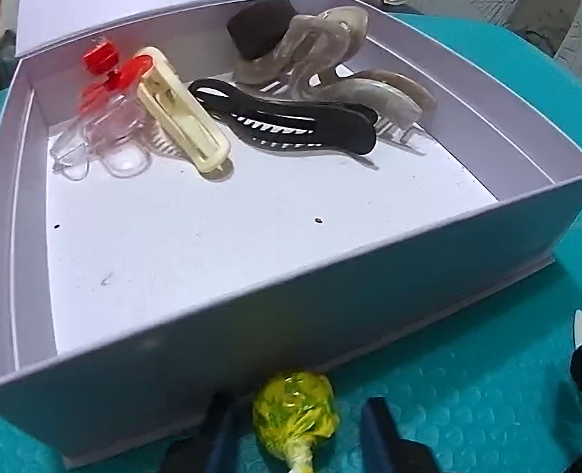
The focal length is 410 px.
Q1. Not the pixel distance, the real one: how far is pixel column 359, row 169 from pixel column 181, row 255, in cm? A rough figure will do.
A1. 10

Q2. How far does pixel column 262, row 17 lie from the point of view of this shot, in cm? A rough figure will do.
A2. 22

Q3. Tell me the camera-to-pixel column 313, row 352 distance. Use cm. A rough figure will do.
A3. 12

